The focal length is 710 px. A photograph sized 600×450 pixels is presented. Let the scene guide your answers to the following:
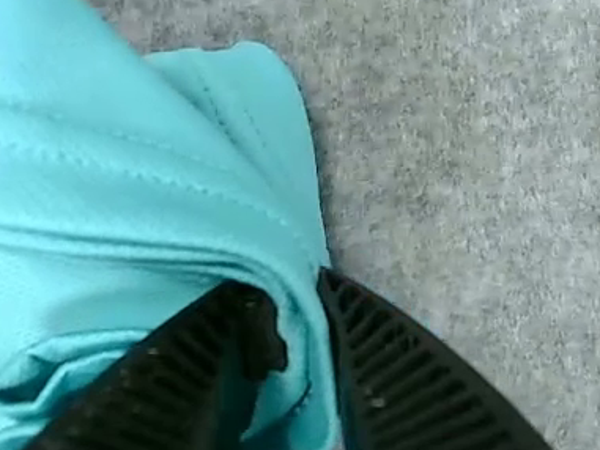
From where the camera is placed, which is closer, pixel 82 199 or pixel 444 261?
pixel 82 199

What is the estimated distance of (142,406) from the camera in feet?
0.312

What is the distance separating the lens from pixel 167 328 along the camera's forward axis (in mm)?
110

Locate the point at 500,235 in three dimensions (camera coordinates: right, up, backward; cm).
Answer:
(6.4, -0.3, -23.0)

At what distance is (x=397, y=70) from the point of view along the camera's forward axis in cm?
22.6

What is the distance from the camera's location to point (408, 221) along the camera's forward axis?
222 millimetres

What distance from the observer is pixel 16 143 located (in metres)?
0.126

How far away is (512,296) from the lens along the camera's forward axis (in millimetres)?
229

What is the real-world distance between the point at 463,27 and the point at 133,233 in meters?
0.153

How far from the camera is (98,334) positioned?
5.23 inches

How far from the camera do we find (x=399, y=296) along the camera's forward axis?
219mm

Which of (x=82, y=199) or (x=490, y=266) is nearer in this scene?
(x=82, y=199)

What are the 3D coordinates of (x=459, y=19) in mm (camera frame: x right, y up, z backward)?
(53, 69, -235)

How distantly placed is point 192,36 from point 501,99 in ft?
0.341

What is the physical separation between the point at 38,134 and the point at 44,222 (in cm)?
1.6

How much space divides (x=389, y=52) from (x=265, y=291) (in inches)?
4.94

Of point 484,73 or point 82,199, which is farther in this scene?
point 484,73
